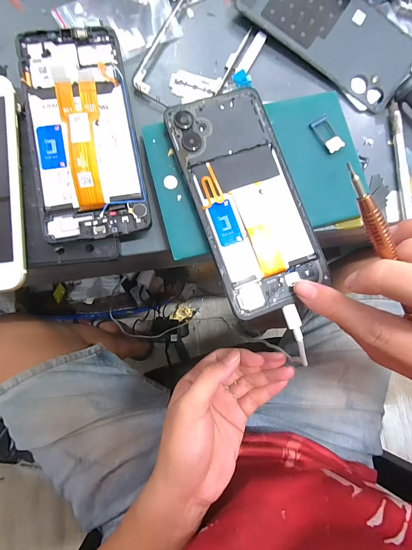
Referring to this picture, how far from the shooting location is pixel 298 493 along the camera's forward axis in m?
0.27

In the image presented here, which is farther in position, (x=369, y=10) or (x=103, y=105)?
(x=369, y=10)

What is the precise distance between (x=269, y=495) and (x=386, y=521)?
0.10 m

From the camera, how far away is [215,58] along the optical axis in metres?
0.24

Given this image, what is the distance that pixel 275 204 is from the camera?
19.9 centimetres

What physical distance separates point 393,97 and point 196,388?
1.041ft

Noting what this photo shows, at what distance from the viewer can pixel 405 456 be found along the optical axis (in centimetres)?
91.4

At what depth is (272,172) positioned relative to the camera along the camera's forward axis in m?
0.20

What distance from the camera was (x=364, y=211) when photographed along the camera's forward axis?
0.13m

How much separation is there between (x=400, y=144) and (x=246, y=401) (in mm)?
284

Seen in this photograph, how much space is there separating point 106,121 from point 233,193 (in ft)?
0.35

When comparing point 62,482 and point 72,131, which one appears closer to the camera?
point 72,131

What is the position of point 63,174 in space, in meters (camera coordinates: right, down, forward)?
(-0.100, -0.071, 0.188)

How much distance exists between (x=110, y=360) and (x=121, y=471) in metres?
0.16

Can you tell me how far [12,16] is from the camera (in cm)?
22.1

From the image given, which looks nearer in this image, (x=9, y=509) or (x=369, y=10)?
(x=369, y=10)

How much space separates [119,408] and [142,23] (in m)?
0.46

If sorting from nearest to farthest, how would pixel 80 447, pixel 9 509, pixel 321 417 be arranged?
1. pixel 80 447
2. pixel 321 417
3. pixel 9 509

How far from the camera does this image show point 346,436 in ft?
1.32

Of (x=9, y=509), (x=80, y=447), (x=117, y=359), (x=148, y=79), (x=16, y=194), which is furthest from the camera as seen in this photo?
(x=9, y=509)

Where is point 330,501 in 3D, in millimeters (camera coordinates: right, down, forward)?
(124, 227, 267)

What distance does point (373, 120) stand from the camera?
0.24 meters

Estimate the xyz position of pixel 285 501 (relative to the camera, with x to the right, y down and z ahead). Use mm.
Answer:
(79, 224, 265)
